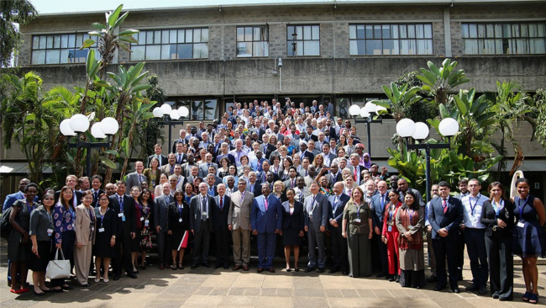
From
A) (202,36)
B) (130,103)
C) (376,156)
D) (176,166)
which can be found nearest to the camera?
(176,166)

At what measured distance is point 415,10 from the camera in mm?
22141

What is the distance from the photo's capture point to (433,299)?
6.78 meters

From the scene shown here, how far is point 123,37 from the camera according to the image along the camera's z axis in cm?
1438

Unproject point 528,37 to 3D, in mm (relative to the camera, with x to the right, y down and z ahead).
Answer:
(13737, -6248, 21875)

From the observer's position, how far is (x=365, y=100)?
2080cm

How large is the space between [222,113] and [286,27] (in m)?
5.96

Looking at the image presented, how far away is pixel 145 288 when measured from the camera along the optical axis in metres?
7.47

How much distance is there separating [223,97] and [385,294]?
52.1ft

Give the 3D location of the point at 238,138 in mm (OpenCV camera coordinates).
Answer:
(-1127, -502, 13164)

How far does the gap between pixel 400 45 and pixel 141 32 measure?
47.0ft

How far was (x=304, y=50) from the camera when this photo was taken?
22.2 meters

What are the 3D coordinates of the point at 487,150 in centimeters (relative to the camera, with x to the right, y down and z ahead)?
(680, -12, 1291)

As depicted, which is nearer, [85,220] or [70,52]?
[85,220]

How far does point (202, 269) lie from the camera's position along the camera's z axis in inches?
356

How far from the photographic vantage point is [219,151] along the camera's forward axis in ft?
40.8

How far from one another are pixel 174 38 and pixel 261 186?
15.6 meters

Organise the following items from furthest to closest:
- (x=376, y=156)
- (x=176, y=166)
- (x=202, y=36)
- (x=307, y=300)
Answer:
(x=202, y=36) → (x=376, y=156) → (x=176, y=166) → (x=307, y=300)

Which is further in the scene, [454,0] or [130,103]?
[454,0]

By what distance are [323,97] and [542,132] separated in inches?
376

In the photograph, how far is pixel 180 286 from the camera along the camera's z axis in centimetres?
757

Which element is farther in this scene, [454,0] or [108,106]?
[454,0]

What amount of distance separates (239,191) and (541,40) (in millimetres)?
20867
